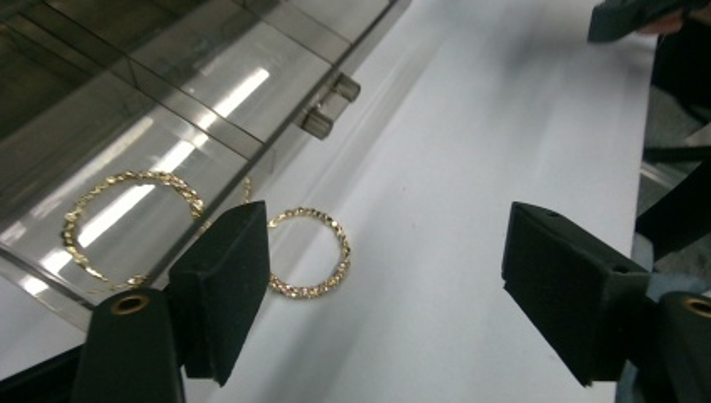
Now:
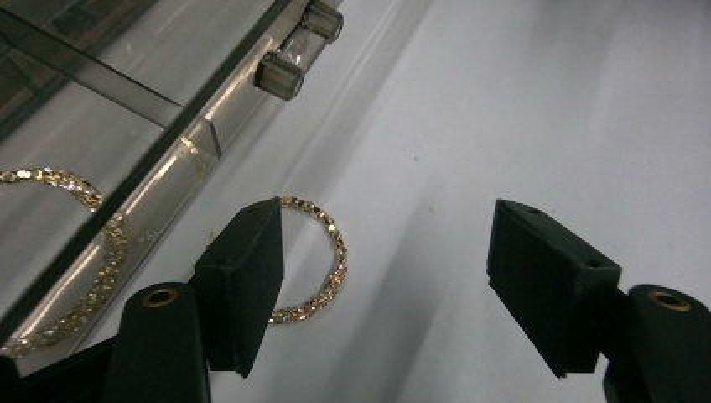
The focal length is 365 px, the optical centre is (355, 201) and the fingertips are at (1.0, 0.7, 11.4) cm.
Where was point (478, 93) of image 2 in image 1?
[452, 143]
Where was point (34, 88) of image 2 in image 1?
[126, 113]
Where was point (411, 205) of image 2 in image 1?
[400, 222]
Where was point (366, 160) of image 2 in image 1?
[367, 186]
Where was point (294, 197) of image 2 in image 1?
[313, 208]
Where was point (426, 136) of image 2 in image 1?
[413, 172]
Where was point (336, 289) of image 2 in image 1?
[341, 277]
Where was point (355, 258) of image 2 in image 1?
[356, 256]
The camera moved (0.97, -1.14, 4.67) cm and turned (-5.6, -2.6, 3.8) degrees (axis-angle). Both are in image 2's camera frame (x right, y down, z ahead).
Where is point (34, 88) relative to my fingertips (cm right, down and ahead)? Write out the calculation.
Match in image 1: (126, 113)
Lens distortion: small
Without the rotation = (126, 113) rotated by (5.6, 2.6, -3.8) degrees = (136, 92)
Shift in x = 136 - 34 = 102 px
Pixels from centre = 136 - 355 = -219 px
Depth = (focal length * move right - pixels from centre * move ahead) / shift = (365 * 0.97 - (-219) * 4.67) / 102 = (354.05 - (-1022.73)) / 102 = 1376.78 / 102 = 13.5 cm
Right of the camera = (x - centre x) * depth / focal length = (34 - 355) * 13.5 / 365 = -11.9 cm
Down from the camera = (y - centre y) * depth / focal length = (88 - 201) * 13.5 / 365 = -4.2 cm
Offset = (right, down, depth) - fingertips = (-11.9, -4.2, 13.5) - (1.0, 0.7, 11.4) = (-12.9, -4.9, 2.1) cm
Between the fingers? no
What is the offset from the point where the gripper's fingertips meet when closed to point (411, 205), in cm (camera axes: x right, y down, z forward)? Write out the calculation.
Match in image 1: (400, 222)
Lens distortion: small
Without the rotation = (400, 222) rotated by (5.6, 2.6, -3.8) degrees = (417, 183)
Shift in y = 183 - 205 = -22 px
Pixels from centre = 183 - 201 = -18 px
Depth = (focal length * move down - pixels from centre * move ahead) / shift = (365 * (-1.14) - (-18) * 4.67) / (-22) = (-416.1 - (-84.06)) / (-22) = -332.04 / (-22) = 15.1 cm
Right of the camera = (x - centre x) * depth / focal length = (411 - 355) * 15.1 / 365 = 2.3 cm
Down from the camera = (y - centre y) * depth / focal length = (205 - 201) * 15.1 / 365 = 0.2 cm
Offset = (right, down, depth) - fingertips = (2.3, 0.2, 15.1) - (1.0, 0.7, 11.4) = (1.3, -0.5, 3.7) cm
Between the fingers? no
